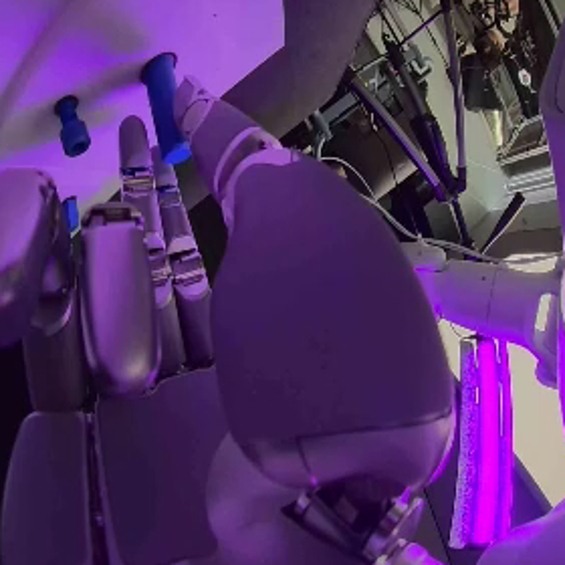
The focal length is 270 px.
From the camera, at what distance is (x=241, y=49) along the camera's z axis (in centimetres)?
16.2

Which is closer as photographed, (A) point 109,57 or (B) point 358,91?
(A) point 109,57

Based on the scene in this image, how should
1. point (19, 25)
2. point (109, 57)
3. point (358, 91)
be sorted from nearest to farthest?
point (19, 25) → point (109, 57) → point (358, 91)

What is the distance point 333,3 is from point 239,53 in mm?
105

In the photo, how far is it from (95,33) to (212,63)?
99 millimetres

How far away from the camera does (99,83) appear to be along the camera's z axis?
3.56 inches

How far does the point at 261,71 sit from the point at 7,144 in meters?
0.212

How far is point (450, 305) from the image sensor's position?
1.367ft

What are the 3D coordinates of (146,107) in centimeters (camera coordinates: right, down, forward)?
(-8.2, -8.4, 13.6)

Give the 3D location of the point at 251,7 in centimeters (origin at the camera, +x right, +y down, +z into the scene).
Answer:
(-1.4, -13.0, 12.5)

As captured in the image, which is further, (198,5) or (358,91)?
(358,91)

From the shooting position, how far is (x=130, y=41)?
8.3 cm

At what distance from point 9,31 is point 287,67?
0.263 m

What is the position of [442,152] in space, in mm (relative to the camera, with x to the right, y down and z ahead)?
(410, -233, 590)

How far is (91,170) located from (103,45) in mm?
100

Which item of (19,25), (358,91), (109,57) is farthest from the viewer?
(358,91)

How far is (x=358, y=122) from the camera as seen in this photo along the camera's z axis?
140.6cm

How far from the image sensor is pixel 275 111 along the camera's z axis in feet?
1.230

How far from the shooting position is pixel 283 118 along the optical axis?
17.34 inches

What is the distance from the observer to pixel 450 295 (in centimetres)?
41.5

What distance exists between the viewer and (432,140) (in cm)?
59.1

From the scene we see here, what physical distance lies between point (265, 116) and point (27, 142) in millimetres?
323
